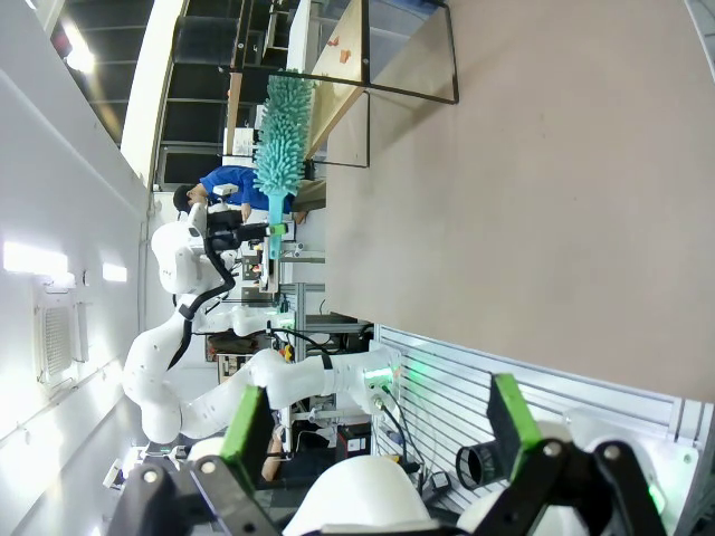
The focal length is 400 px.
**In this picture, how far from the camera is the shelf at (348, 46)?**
586 mm.

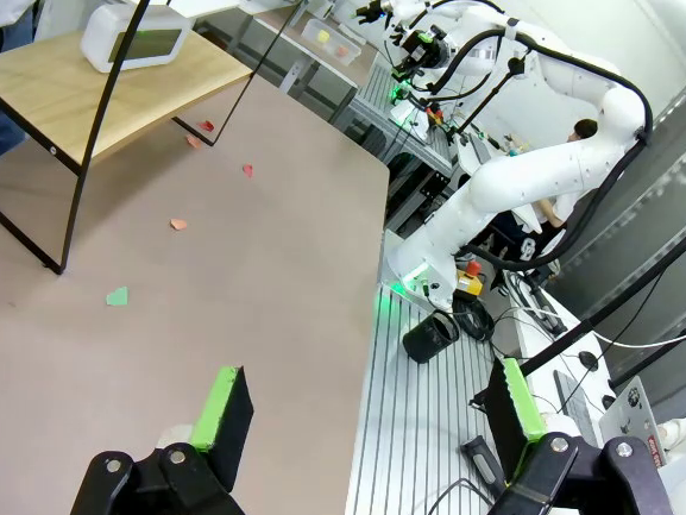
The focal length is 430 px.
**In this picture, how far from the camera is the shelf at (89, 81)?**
387 mm.

